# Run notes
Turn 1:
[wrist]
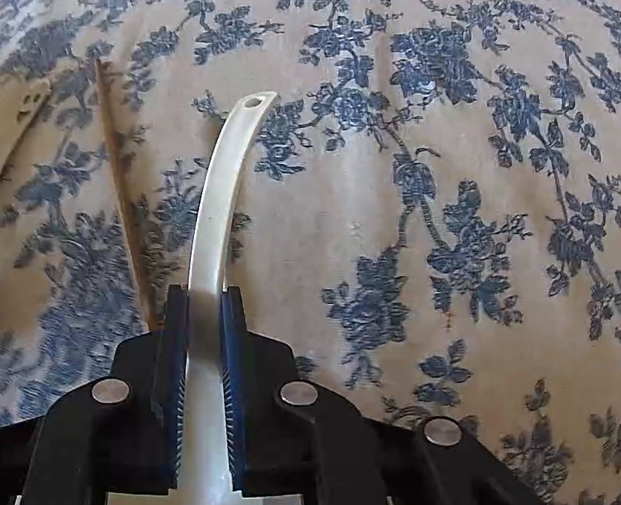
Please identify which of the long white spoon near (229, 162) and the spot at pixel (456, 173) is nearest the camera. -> the long white spoon near (229, 162)
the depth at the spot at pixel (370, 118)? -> roughly 0.199m
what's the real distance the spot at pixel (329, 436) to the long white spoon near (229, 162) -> roughly 0.090m
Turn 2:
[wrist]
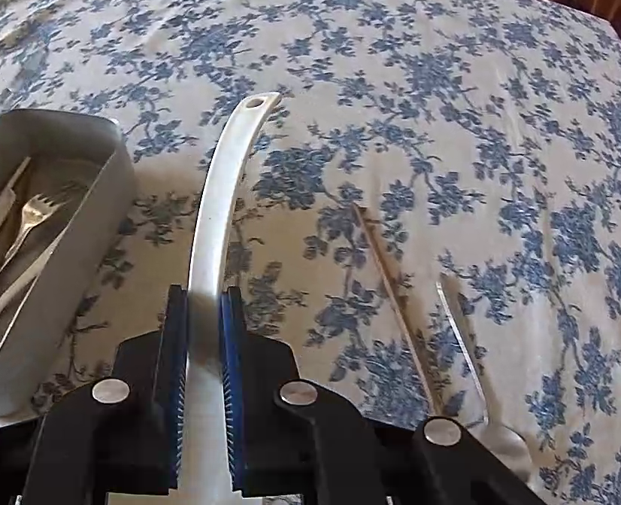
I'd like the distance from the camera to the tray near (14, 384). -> roughly 0.205m
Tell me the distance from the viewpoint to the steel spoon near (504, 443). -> roughly 0.237m
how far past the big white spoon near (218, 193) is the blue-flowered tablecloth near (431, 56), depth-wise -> roughly 0.313m
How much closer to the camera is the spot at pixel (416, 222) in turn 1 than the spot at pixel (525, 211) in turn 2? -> 0.155m
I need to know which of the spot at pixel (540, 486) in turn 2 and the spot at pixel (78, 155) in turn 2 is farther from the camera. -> the spot at pixel (78, 155) in turn 2
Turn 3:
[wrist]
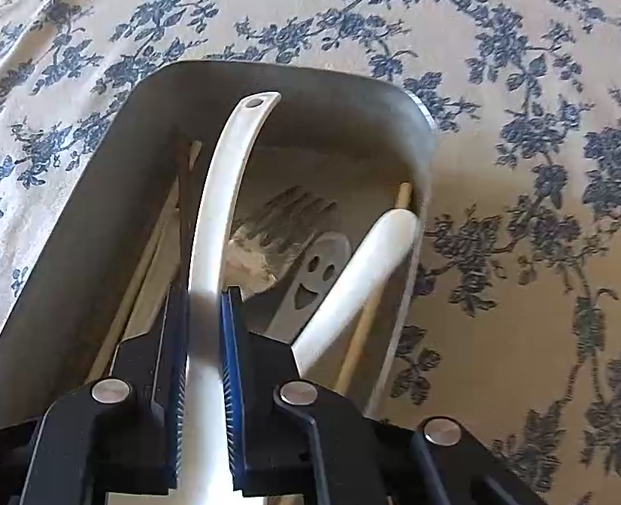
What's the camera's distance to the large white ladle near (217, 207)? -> roughly 0.129m
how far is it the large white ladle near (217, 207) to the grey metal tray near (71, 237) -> roughly 0.067m
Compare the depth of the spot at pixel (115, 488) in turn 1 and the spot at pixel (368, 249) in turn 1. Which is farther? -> the spot at pixel (368, 249) in turn 1
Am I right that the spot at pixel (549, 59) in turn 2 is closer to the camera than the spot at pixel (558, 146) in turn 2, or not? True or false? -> false
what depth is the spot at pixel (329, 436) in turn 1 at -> roughly 0.073m
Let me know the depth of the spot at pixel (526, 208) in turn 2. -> roughly 0.334m
